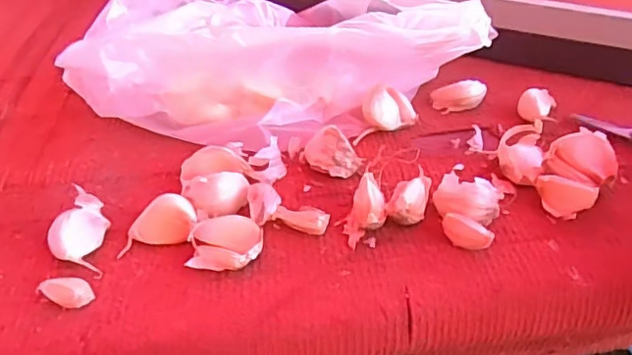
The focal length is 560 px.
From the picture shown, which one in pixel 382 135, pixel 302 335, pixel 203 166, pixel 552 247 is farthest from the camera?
pixel 382 135

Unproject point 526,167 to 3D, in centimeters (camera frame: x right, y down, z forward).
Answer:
(11.0, -0.5, 29.0)

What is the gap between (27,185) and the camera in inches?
12.26

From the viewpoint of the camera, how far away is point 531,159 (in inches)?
11.54

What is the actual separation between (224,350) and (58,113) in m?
0.226

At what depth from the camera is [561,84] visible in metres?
0.382

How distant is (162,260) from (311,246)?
0.069 metres

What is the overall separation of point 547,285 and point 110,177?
23.5cm

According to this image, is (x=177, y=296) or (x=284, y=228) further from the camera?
(x=284, y=228)

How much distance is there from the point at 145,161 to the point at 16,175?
7.1 centimetres

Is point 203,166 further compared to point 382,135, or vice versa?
point 382,135

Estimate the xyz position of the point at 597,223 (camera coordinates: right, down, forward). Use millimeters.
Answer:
(137, 22, 268)

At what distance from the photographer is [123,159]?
331 mm

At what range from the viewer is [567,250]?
254 mm

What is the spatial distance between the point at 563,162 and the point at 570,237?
1.73 inches

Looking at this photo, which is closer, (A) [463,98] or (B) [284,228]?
(B) [284,228]

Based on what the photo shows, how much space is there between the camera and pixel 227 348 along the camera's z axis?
23.3 centimetres

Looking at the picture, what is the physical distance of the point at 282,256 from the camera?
25.9 centimetres

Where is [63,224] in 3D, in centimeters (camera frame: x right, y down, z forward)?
(-11.5, 2.1, 25.8)

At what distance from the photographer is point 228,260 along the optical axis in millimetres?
245

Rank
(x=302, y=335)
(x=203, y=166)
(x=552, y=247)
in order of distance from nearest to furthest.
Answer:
(x=302, y=335)
(x=552, y=247)
(x=203, y=166)

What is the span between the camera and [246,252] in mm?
247

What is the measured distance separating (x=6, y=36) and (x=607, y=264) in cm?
47.9
